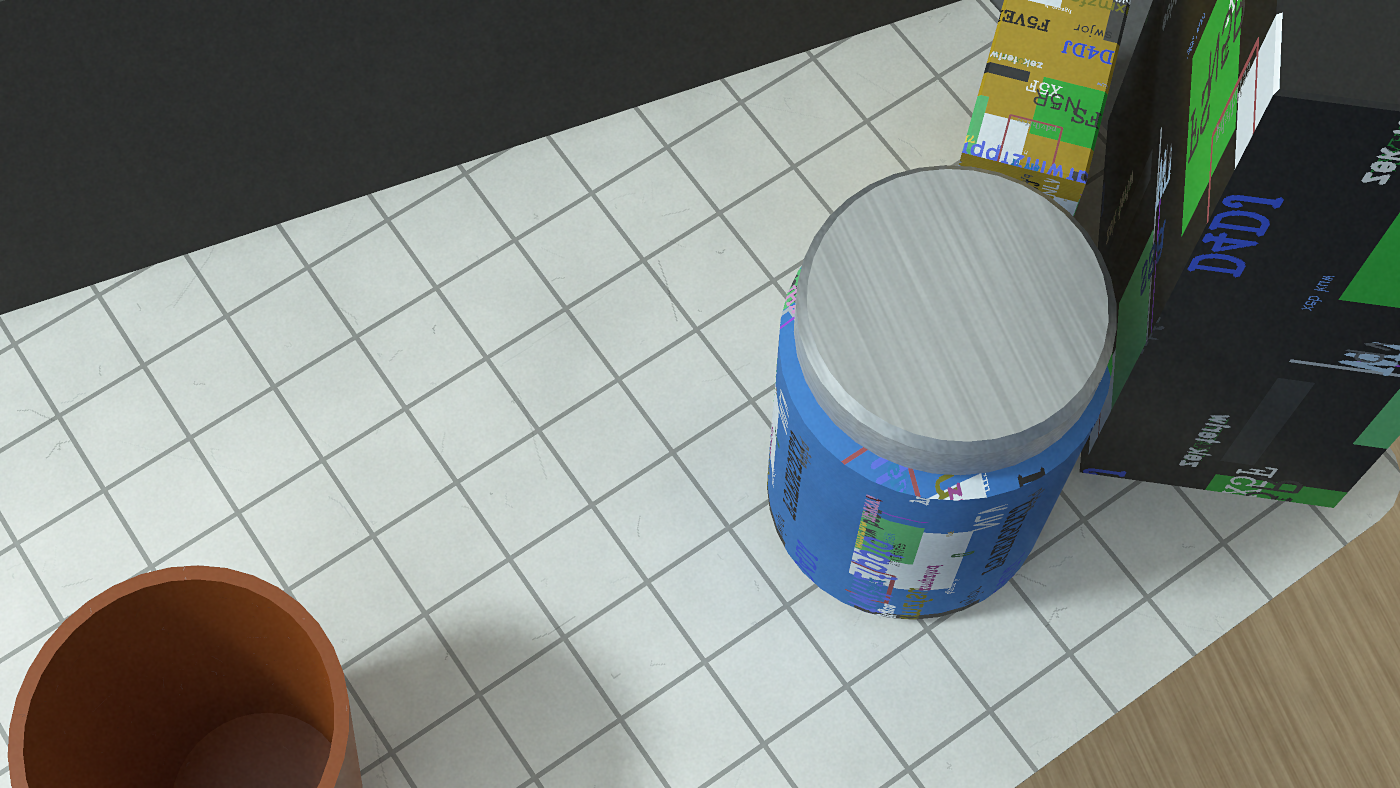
1. i need the depth for the jar at (935, 387)
Reply in plain English.
The distance from the camera to the jar at (935, 387) is 370mm.
2. i need the depth for the point at (202, 606)
Reply in plain English.
The distance from the camera to the point at (202, 606) is 402mm.
3. i need the depth for the point at (390, 35)
Reply in plain English.
The distance from the camera to the point at (390, 35) is 453mm.
